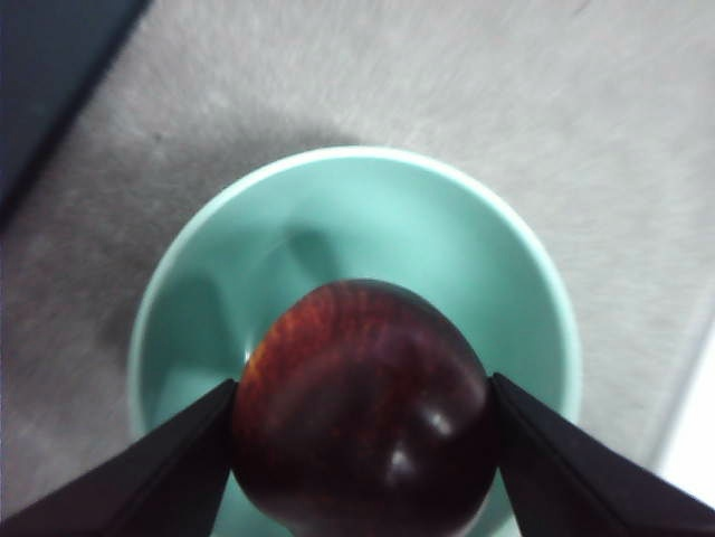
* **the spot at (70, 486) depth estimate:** 7.8 cm
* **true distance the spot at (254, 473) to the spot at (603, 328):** 16.1 cm
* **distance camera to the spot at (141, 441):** 9.2 cm
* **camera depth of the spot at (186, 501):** 9.3 cm
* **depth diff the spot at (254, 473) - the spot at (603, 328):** -10.6 cm
